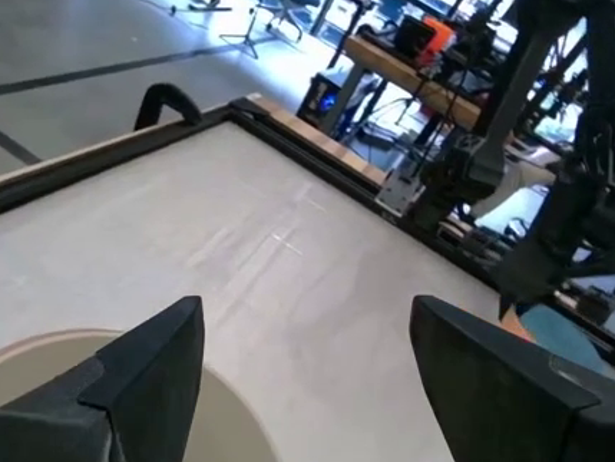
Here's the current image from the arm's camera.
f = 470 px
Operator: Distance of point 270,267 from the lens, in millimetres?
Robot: 535 millimetres, roughly.
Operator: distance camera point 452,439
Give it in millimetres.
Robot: Depth: 90 millimetres.
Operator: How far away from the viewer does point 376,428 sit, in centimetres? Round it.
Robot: 43 centimetres or so.
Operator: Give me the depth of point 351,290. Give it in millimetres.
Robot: Depth: 576 millimetres.
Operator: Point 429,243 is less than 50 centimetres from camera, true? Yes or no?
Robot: No
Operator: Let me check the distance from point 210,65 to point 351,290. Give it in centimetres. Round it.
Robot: It's about 277 centimetres.
